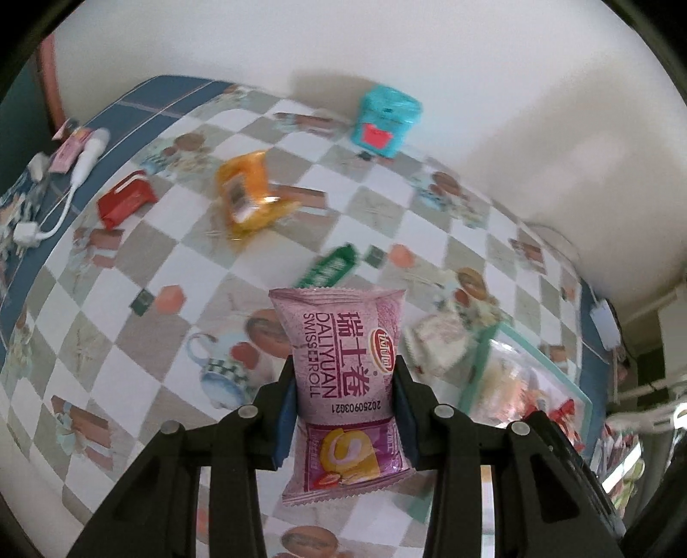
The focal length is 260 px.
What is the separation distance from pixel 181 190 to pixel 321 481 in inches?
12.31

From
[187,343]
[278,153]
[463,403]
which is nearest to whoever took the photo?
[187,343]

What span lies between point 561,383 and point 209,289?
1.540 feet

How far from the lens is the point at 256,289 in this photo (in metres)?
0.233

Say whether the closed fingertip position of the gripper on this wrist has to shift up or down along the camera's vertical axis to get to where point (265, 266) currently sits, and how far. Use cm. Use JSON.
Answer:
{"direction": "up", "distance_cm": 6.2}

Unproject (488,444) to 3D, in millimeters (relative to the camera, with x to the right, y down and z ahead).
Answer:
(45, 46, 63)

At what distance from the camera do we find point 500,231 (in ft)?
1.194

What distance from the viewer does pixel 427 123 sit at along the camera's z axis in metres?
0.340

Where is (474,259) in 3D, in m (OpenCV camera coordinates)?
(0.177, -0.047, 0.321)

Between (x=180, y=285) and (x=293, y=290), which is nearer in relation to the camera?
(x=293, y=290)

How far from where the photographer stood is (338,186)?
305 millimetres

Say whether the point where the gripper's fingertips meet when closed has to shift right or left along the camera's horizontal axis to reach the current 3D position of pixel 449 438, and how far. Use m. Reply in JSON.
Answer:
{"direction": "right", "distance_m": 0.031}

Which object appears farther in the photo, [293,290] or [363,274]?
[363,274]

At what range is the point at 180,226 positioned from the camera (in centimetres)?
23.4

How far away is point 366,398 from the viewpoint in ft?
0.310

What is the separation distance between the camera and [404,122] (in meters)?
0.283

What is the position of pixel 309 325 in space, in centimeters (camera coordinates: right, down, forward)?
(-1.3, 1.2, 10.2)

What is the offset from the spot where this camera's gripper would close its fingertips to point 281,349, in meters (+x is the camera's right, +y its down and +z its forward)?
(-0.053, 0.012, 0.089)

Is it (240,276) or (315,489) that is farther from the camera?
(240,276)

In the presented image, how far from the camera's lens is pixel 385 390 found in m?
0.098

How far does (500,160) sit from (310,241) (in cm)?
34.3

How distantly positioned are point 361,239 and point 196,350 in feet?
0.659

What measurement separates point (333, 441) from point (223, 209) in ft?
0.835

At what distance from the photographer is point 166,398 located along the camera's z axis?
17.5 centimetres

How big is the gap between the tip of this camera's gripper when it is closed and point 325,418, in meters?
0.041

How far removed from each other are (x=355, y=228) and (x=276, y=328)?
14.0 cm

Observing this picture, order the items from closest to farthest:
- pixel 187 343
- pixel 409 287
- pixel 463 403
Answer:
pixel 187 343 → pixel 463 403 → pixel 409 287
